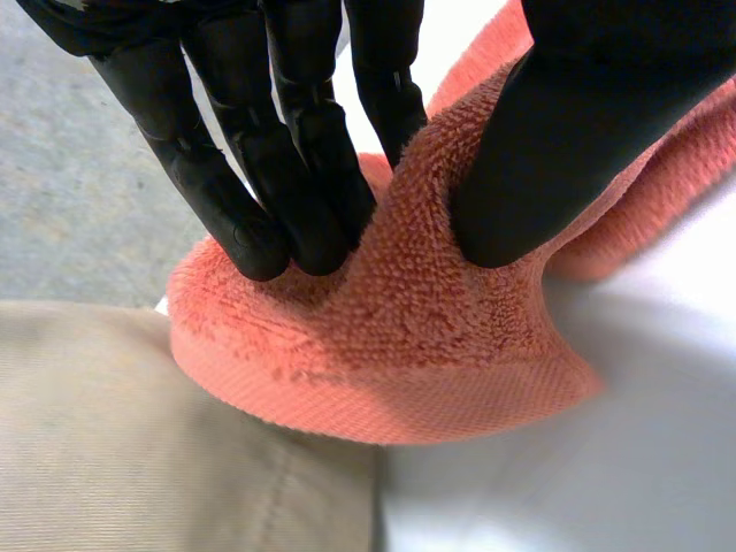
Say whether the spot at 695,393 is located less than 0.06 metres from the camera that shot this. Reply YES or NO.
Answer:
NO
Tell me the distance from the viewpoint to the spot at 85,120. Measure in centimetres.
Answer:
52.6 centimetres
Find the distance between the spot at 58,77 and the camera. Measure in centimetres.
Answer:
50.7 centimetres
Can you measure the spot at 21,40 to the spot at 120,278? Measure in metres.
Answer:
0.279 metres
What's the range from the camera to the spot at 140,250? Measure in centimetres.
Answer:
58.1 centimetres
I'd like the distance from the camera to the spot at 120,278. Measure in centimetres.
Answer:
57.5 centimetres
